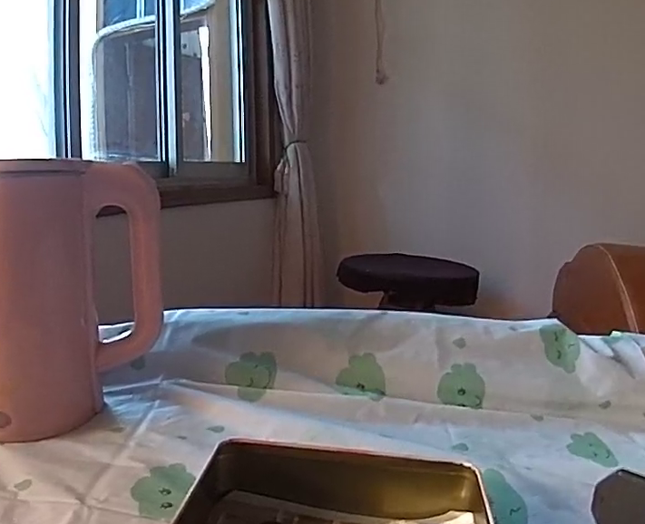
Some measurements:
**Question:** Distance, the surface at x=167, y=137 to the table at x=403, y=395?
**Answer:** Around 164 cm, point to point.

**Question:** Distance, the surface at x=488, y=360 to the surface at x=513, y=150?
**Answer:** Around 221 cm, point to point.

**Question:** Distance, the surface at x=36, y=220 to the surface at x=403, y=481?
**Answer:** Around 30 cm, point to point.

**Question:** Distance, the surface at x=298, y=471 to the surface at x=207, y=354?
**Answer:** Around 20 cm, point to point.

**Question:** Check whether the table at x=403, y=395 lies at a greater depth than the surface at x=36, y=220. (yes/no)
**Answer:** yes

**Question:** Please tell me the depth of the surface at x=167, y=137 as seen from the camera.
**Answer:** Somewhere near 189 cm.

